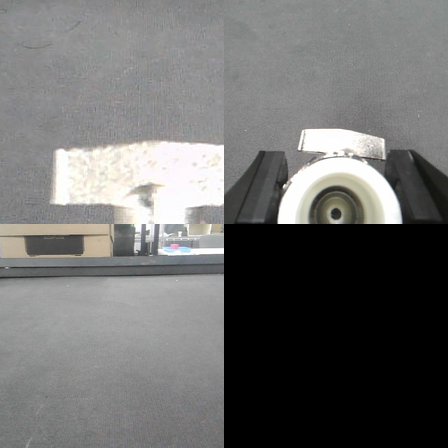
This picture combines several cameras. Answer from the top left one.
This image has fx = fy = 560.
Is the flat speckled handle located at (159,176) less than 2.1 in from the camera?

no

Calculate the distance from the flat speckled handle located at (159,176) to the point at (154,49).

22.5 in

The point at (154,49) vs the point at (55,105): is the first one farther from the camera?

yes

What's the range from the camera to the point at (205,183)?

5.1 in

